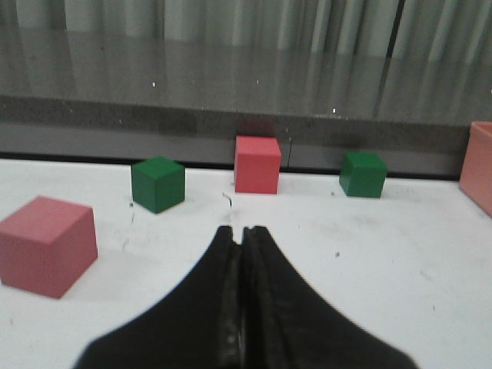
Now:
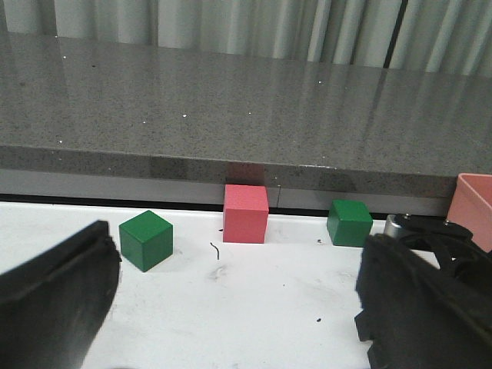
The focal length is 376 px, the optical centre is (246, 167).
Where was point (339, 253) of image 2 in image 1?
[353, 202]
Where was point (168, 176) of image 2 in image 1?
[178, 130]
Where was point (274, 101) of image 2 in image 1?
[281, 75]
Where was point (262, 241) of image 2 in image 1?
[275, 192]
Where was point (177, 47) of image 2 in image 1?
[183, 39]
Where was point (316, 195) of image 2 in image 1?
[327, 152]
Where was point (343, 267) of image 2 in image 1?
[358, 213]
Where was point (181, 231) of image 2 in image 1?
[192, 184]
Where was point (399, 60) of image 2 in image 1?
[401, 50]
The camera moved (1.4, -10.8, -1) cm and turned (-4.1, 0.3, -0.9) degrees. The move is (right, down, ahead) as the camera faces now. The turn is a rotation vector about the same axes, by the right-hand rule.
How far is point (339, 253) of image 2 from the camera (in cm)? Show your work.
In image 1: (353, 202)
Lens distortion: small
Corrected for the turn = (353, 202) rotated by (4.1, -0.3, 0.9) degrees = (350, 177)
Parallax in y = 177 - 253 = -76 px
Pixels from centre = 177 - 167 = 10 px
Depth = (focal length × move down - pixels from centre × move ahead) / parallax = (376 × (-10.8) - 10 × (-1)) / (-76) = (-4060.8 - (-10)) / (-76) = -4050.8 / (-76) = 53.3 cm
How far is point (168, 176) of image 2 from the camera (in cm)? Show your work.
In image 1: (178, 130)
Lens distortion: small
Corrected for the turn = (178, 130) rotated by (4.1, -0.3, 0.9) degrees = (176, 101)
Parallax in y = 101 - 176 = -75 px
Pixels from centre = 101 - 167 = -66 px
Depth = (focal length × move down - pixels from centre × move ahead) / parallax = (376 × (-10.8) - (-66) × (-1)) / (-75) = (-4060.8 - 66) / (-75) = -4126.8 / (-75) = 55.0 cm
